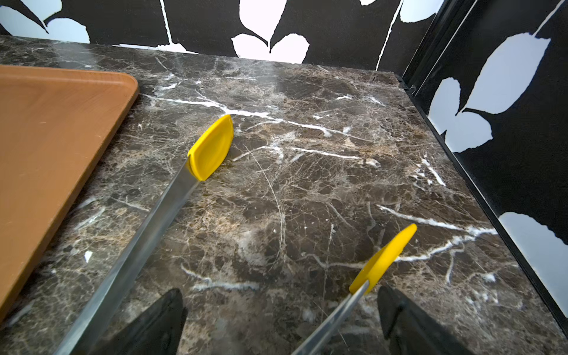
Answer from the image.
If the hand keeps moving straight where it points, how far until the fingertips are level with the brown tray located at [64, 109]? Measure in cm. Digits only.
17.4
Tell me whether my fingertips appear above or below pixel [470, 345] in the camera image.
above
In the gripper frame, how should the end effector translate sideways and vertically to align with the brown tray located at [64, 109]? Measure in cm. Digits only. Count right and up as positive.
-25.0, 5.7
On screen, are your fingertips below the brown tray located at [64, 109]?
yes
